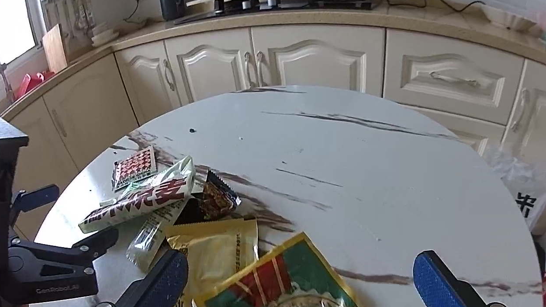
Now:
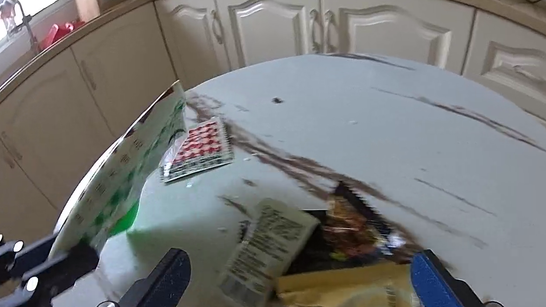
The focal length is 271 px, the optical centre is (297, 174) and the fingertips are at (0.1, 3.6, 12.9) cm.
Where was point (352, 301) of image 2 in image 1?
[209, 240]
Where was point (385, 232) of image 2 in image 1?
[235, 199]
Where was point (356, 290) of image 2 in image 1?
[213, 236]
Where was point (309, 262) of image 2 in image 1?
[185, 220]
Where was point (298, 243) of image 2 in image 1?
[178, 209]
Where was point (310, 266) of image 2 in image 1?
[184, 221]
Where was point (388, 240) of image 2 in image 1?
[237, 204]
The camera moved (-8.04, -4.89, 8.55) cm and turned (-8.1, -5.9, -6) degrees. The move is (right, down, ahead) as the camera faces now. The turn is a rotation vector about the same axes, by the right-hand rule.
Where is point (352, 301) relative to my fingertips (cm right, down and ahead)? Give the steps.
In image 1: (209, 240)
Lens distortion: too large to triangulate
Estimated depth ~ 12.7 cm
Right of the camera ~ 2.8 cm
Down from the camera ~ 6.6 cm
From the fingertips = (right, down, depth) - fingertips = (2.8, 6.6, 12.7) - (0.1, 3.6, 12.9) = (2.7, 3.0, -0.2) cm
Between the fingers? no
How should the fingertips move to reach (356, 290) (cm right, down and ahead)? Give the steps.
In image 1: (213, 236)
Lens distortion: too large to triangulate
Estimated depth ~ 13.2 cm
Right of the camera ~ 3.1 cm
Down from the camera ~ 6.2 cm
From the fingertips = (right, down, depth) - fingertips = (3.1, 6.2, 13.2) - (0.1, 3.6, 12.9) = (3.0, 2.6, 0.3) cm
Between the fingers? no
